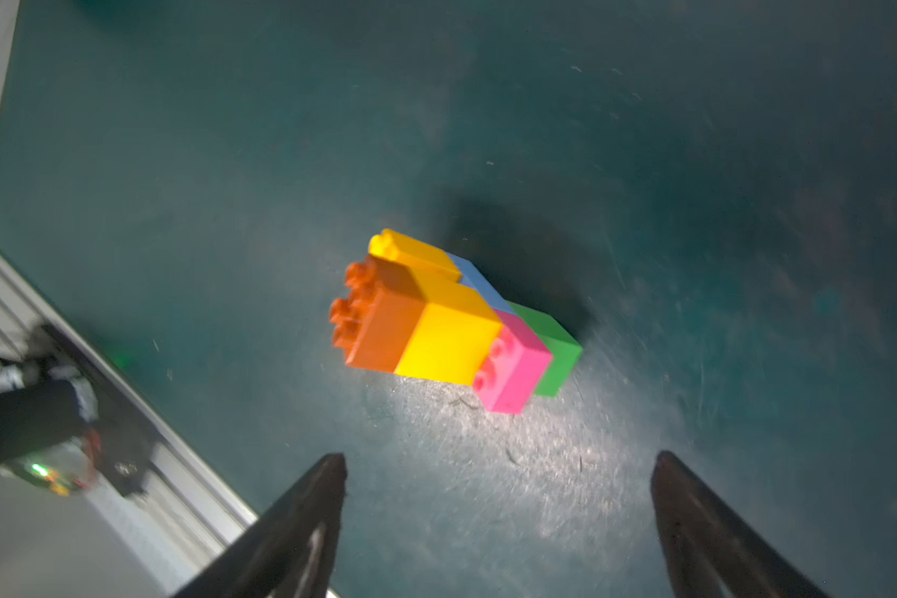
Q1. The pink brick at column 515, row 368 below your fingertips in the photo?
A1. no

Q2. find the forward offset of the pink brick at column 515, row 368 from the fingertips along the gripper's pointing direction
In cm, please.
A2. about 6 cm

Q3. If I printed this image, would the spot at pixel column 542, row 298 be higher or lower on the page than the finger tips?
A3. higher

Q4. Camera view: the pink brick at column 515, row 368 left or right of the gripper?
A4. right

